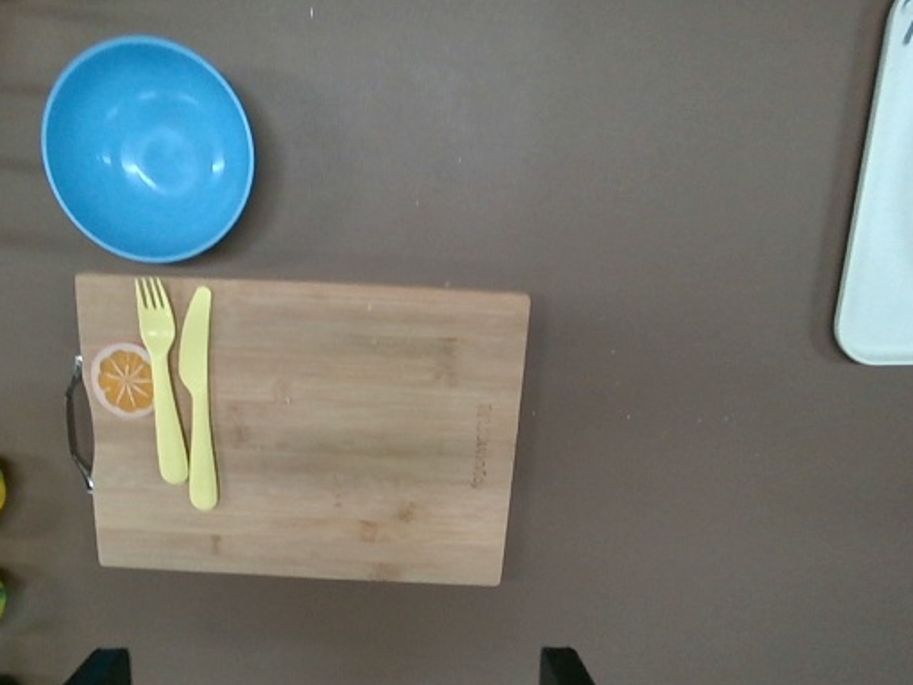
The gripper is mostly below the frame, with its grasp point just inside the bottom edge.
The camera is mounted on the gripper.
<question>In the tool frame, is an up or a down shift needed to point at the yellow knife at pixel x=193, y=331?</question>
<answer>up</answer>
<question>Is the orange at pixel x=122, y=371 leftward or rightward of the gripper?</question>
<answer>left</answer>
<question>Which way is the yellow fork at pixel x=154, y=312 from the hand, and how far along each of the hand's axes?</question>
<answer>15.3 cm to the left / 9.7 cm up / 34.3 cm forward</answer>
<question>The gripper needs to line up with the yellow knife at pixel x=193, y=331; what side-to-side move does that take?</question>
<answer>12.6 cm to the left</answer>
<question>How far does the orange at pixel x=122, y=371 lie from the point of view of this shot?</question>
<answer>51.2 cm</answer>
